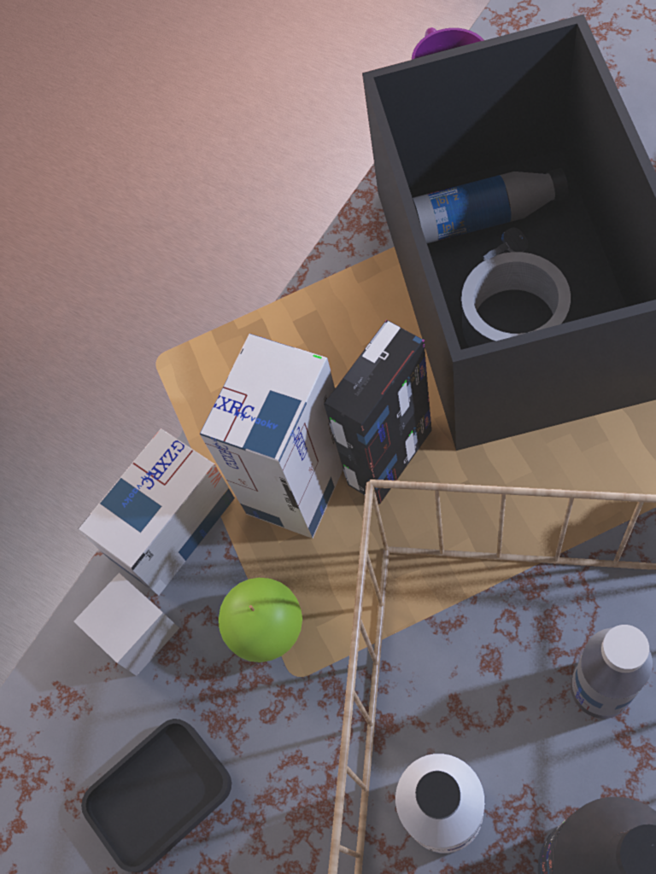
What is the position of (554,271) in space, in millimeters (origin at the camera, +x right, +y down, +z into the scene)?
(206, -150, 937)

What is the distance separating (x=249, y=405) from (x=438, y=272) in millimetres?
317

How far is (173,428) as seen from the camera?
80.25 inches

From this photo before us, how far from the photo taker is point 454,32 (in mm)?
997

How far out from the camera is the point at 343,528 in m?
0.916

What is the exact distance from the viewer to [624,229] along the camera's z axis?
0.914 metres

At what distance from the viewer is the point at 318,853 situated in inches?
31.86

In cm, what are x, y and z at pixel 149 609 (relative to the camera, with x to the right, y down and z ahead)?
(-14.7, 14.3, 85.2)

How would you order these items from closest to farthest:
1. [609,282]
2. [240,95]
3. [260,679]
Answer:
[260,679] → [609,282] → [240,95]

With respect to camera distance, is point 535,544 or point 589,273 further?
point 589,273

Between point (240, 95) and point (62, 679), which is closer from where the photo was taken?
point (62, 679)

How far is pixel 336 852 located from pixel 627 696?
0.237m

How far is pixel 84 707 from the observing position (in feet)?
2.888

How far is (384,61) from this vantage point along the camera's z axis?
235.5 cm

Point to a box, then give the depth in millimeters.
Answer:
(381, 409), 788 millimeters

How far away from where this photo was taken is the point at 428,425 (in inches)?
36.38

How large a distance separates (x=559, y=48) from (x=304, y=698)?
0.612 m

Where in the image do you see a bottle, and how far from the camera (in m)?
[441,802], 0.681 m

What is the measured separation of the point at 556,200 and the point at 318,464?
372 mm
